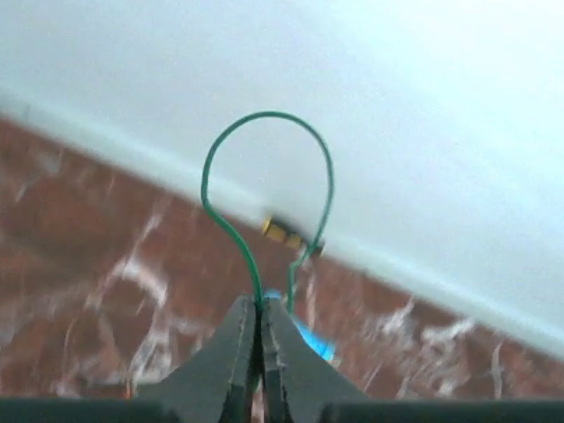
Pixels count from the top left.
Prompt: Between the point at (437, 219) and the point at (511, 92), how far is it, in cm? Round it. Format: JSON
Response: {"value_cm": 19}

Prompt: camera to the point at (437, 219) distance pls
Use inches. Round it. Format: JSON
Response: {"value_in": 25}

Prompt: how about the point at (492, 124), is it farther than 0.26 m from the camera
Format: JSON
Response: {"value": true}

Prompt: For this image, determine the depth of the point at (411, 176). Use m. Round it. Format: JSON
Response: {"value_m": 0.59}

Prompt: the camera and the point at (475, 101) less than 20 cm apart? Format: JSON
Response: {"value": false}

